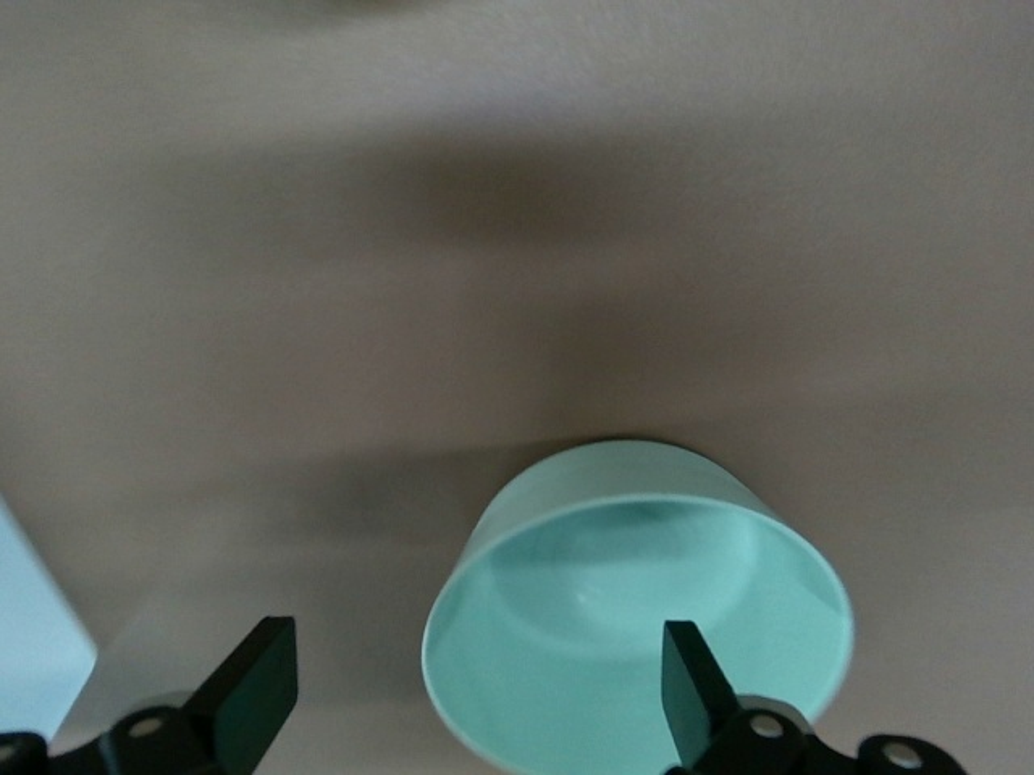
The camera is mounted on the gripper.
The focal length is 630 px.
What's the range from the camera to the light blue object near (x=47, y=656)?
23.8 centimetres
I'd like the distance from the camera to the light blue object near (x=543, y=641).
23.8 centimetres
